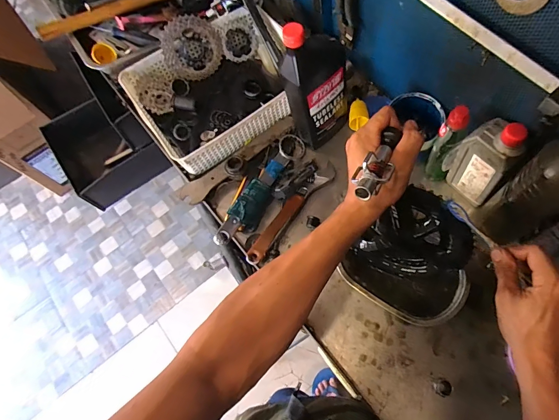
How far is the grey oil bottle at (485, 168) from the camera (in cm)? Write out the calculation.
Edges: (518, 122), (458, 194)
Actual size parallel to the image plane ≈ 14.9 cm
Apparent size = √((518 − 458)² + (194 − 122)²) = 94 px
Focal length ≈ 350 px
Depth = focal length × actual size / apparent size = 350 × 14.9 / 94 = 55.5 cm
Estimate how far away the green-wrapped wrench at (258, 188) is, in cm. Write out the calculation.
Edges: (294, 135), (222, 245)
Actual size parallel to the image plane ≈ 24.1 cm
Apparent size = √((294 − 222)² + (245 − 135)²) = 131 px
Depth = focal length × actual size / apparent size = 350 × 24.1 / 131 = 64.4 cm
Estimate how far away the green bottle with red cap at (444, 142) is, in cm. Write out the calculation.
Edges: (466, 105), (430, 179)
Actual size parallel to the image plane ≈ 13.9 cm
Apparent size = √((466 − 430)² + (179 − 105)²) = 82 px
Depth = focal length × actual size / apparent size = 350 × 13.9 / 82 = 59.3 cm
